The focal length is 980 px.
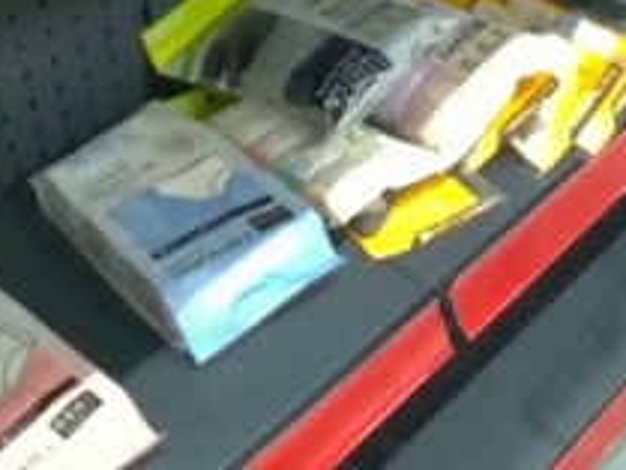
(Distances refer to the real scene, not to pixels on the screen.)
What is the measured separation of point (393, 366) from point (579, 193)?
8.07 inches

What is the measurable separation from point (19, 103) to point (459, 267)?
339 mm

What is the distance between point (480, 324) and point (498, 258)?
4.7 cm

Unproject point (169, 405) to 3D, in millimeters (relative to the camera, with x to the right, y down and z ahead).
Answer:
(-86, 102, 587)

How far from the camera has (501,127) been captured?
726mm

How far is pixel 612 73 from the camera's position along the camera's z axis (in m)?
0.732

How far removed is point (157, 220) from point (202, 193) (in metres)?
0.038

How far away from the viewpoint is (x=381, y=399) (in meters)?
0.628

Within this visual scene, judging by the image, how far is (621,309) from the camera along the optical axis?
1.132m

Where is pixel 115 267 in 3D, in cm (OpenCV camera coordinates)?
(-12.9, 2.2, 63.4)

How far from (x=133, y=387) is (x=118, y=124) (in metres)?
0.264

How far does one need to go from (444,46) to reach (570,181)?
134 millimetres

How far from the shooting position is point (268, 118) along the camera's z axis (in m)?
0.714

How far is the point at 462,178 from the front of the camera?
2.356ft

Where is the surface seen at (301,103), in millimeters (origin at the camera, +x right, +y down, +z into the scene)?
(-9, -93, 694)

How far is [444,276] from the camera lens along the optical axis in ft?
2.165

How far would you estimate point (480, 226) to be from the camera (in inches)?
27.22

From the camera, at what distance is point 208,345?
23.63 inches
